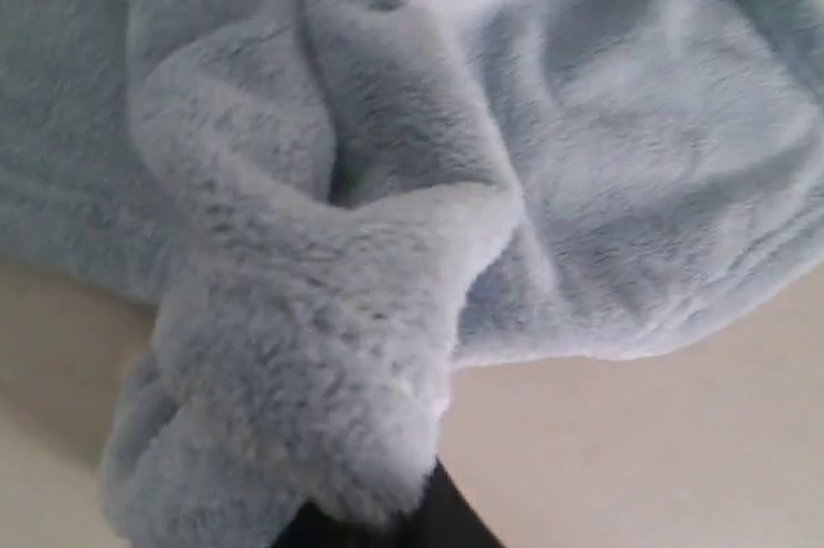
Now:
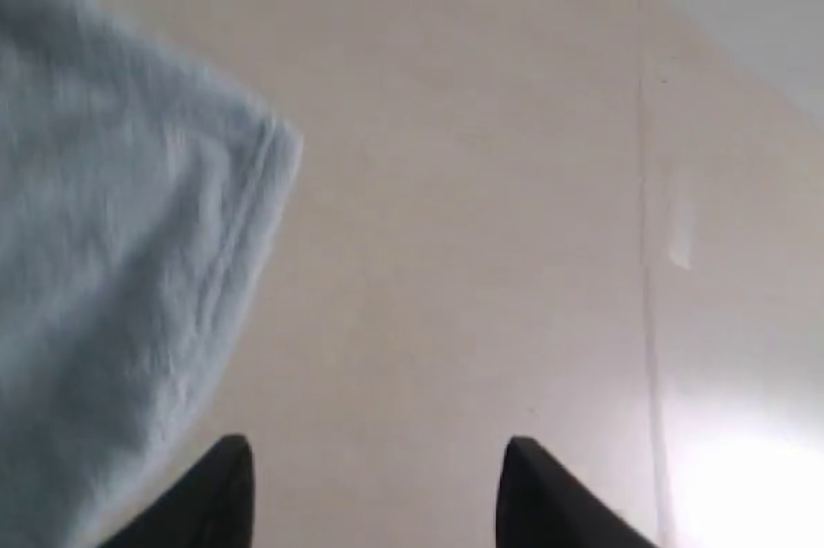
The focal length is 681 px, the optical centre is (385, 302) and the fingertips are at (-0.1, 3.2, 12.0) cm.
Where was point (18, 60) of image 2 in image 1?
out of view
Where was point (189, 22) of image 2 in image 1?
out of view
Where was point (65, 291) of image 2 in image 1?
[649, 166]
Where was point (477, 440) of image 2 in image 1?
out of view
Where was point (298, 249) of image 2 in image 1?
out of view
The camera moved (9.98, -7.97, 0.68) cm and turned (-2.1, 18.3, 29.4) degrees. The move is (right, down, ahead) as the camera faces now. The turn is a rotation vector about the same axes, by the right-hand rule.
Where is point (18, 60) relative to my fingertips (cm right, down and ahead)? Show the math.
In image 1: out of view, so can't triangulate
Depth by eye ≈ 25.3 cm
Right of the camera ≈ -13.5 cm
Down from the camera ≈ -8.9 cm
Offset = (right, down, depth) - fingertips = (-13.5, -8.9, 25.3) - (-0.1, 3.2, 12.0) = (-13.4, -12.1, 13.3) cm
Between the fingers? no
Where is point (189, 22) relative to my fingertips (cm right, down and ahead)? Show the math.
In image 1: out of view, so can't triangulate
Depth by eye ≈ 29.6 cm
Right of the camera ≈ -8.5 cm
Down from the camera ≈ -12.0 cm
Offset = (right, down, depth) - fingertips = (-8.5, -12.0, 29.6) - (-0.1, 3.2, 12.0) = (-8.4, -15.2, 17.6) cm
Between the fingers? no
